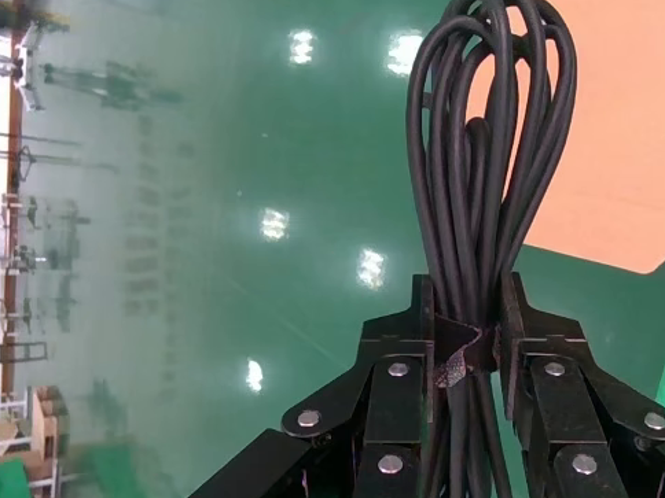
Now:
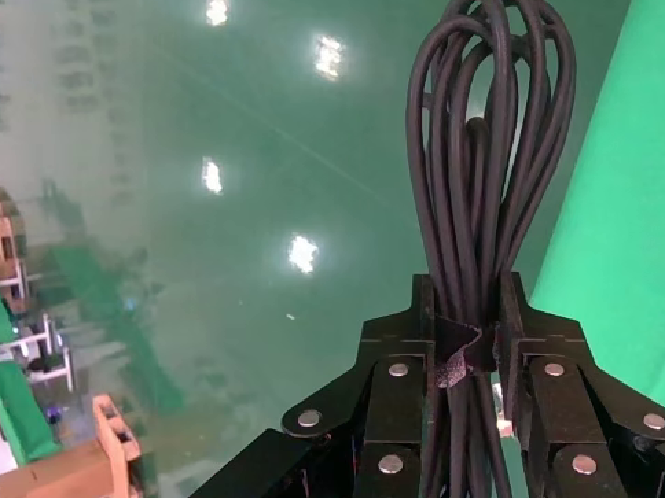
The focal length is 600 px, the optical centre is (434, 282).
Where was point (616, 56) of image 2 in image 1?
[654, 381]
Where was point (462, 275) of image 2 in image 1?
on the gripper
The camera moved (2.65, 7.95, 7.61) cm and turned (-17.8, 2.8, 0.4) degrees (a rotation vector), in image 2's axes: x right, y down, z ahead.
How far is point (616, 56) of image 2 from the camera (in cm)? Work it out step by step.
In image 1: (654, 381)
Lens distortion: small
Corrected for the turn = (654, 381) rotated by (17.8, -2.8, -0.4) degrees = (621, 192)
Shift in y = 192 - 56 = 136 px
Pixels from centre = 192 - 282 = -90 px
Depth = (focal length * move down - pixels from centre * move ahead) / shift = (600 * 7.95 - (-90) * 7.61) / 136 = (4770 - (-684.9)) / 136 = 5454.9 / 136 = 40.1 cm
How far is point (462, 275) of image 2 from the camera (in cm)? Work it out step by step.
In image 1: it moves with the camera, so can't triangulate
Depth by eye ~ 15.9 cm
